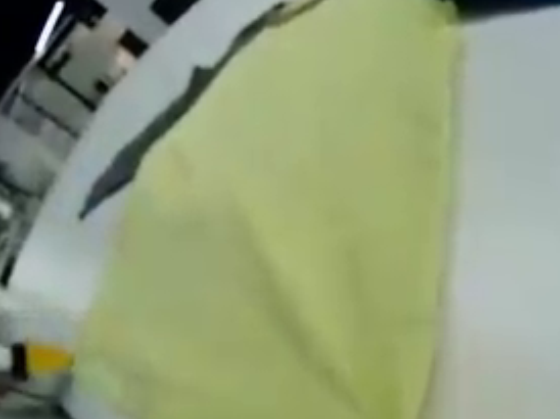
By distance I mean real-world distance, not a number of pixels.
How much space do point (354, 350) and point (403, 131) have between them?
0.103m

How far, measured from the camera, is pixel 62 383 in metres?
0.381

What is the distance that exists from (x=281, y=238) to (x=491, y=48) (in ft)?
0.462

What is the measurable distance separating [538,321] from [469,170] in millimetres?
69

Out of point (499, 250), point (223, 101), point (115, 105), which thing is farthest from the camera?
point (115, 105)

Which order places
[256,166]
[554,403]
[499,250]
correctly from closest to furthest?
[554,403]
[499,250]
[256,166]

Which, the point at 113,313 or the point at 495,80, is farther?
the point at 113,313

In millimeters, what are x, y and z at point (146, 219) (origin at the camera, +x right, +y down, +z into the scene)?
(-123, 7, 378)

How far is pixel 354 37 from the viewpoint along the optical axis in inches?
11.17

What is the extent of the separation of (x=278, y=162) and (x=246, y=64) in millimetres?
211

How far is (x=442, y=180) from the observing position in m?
0.158

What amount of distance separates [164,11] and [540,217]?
2.999 m

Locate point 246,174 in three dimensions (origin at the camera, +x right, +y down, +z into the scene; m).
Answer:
(-0.022, -0.022, 0.276)

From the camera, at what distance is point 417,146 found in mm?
178

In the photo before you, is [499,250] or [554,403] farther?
[499,250]

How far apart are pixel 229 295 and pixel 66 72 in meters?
6.614

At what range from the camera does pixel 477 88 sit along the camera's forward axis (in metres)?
0.175

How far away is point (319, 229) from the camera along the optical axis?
0.194 meters

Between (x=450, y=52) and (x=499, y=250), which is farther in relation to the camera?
(x=450, y=52)

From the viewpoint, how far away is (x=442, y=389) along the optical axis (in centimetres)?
11.5

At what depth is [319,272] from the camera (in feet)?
0.579

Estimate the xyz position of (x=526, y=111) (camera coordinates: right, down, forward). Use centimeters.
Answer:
(9.6, -4.2, 14.8)

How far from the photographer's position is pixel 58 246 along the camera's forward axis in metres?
0.749
